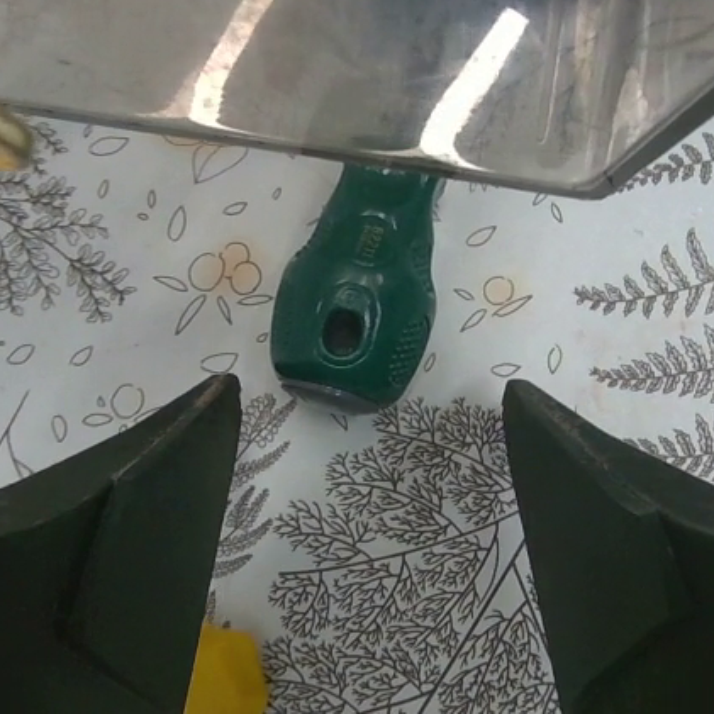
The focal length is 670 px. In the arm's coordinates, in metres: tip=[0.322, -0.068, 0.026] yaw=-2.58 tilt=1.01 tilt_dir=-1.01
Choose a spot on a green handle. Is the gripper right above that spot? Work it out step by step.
Green handle: at (353, 311)
Where the gripper would land: (370, 393)
Gap right in the picture ~ -0.003 m
Gap up in the picture ~ 0.016 m
Picture right, in the arm's axes = (cos(yaw), sin(yaw)) = (cos(-2.58), sin(-2.58)) = (-0.846, -0.533)
Picture up, in the arm's axes = (-sin(yaw), cos(yaw)) = (0.533, -0.846)
Move = gap right * picture right + gap up * picture up = -0.003 * (-0.846, -0.533) + 0.016 * (0.533, -0.846) = (0.011, -0.012) m
Target = tip + move = (0.322, -0.068) + (0.011, -0.012) = (0.333, -0.080) m
Distance to move = sqrt(0.011**2 + (-0.012)**2) = 0.016 m
Lined up (within 0.02 m)? 0.016 < 0.02, so yes
